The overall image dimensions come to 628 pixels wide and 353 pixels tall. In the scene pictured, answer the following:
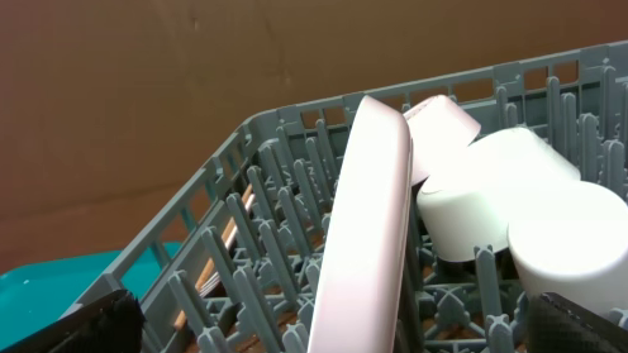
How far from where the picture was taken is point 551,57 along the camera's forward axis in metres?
0.463

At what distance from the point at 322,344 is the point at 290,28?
516 mm

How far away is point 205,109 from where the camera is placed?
2.077 feet

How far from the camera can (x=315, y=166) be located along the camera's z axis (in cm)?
54.4

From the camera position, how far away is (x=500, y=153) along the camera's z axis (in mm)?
282

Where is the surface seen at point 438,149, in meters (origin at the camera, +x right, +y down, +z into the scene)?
(0.110, -0.023, 0.356)

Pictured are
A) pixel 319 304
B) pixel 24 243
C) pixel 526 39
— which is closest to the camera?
pixel 319 304

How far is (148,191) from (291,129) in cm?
31.5

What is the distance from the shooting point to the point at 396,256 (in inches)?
4.69

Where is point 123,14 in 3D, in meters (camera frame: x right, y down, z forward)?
(-0.268, -0.229, 0.582)

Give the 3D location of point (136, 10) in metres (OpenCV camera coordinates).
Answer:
(-0.248, -0.233, 0.577)

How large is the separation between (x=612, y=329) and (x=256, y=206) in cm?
43.8

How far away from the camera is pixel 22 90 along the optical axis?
2.169ft

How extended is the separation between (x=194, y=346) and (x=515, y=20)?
0.528 m

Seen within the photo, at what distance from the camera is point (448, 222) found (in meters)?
0.276

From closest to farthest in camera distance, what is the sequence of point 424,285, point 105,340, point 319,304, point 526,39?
point 105,340
point 319,304
point 424,285
point 526,39

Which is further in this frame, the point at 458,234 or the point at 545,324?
the point at 458,234

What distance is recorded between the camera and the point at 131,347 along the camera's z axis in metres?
0.094

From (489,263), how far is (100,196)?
2.279ft

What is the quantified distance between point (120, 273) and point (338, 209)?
257mm

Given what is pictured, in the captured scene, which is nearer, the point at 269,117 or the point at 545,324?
the point at 545,324

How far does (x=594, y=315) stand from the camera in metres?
0.076
